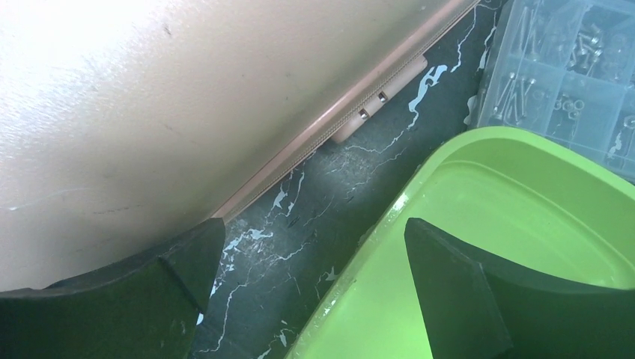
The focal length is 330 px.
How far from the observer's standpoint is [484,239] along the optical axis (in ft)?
0.971

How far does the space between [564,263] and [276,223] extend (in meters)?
0.268

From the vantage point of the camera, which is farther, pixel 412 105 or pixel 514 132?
pixel 412 105

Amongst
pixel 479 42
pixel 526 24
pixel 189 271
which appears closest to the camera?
pixel 189 271

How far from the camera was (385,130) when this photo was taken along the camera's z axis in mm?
297

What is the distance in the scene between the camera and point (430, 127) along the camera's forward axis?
297 mm

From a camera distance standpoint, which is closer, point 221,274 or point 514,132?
point 514,132

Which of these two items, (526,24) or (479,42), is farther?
(479,42)

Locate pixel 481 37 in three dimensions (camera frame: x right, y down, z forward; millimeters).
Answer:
(151, -134, 297)

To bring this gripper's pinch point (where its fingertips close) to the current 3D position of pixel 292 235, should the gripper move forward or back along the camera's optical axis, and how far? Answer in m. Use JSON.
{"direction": "forward", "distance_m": 0.150}

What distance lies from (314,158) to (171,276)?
21.1 centimetres

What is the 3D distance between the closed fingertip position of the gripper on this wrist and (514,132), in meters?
0.163

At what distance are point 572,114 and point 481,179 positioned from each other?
85 millimetres

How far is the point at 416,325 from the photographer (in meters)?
0.302

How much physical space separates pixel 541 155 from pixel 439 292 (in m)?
0.177

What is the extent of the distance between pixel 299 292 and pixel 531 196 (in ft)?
0.748

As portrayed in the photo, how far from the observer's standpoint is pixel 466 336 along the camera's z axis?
0.291 feet

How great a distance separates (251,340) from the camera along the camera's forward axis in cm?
30.3

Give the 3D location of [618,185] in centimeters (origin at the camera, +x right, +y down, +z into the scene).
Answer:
(20.4, 0.2, 21.9)

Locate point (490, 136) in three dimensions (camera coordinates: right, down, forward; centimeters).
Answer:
(11.8, -3.2, 22.1)

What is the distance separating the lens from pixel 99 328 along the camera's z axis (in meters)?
0.065

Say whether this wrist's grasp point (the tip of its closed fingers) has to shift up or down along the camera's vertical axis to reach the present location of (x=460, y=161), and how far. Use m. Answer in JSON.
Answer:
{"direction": "up", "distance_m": 0.038}

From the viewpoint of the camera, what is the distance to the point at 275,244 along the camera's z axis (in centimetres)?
30.0

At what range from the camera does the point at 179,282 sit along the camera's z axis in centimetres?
10.2

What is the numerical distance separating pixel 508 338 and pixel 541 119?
25.1 cm

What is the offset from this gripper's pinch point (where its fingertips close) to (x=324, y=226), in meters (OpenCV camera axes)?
(0.008, 0.021, 0.150)

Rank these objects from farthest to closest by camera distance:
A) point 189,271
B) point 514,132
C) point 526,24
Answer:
point 526,24 > point 514,132 > point 189,271
